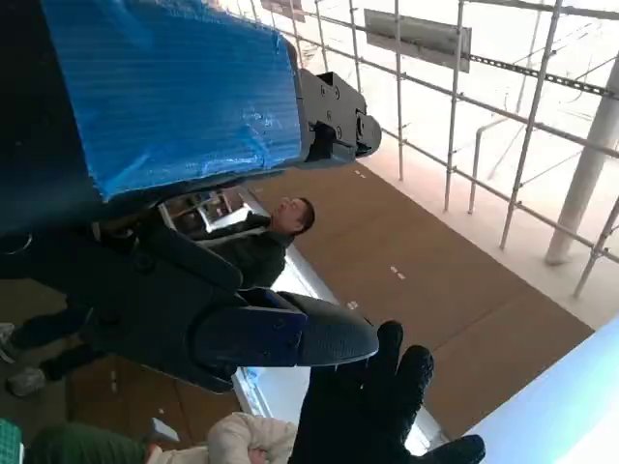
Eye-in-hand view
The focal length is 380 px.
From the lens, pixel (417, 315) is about 1.94 meters away.
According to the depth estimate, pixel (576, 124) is 2.45 meters from the camera.
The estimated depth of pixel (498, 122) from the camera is 2.75 meters.
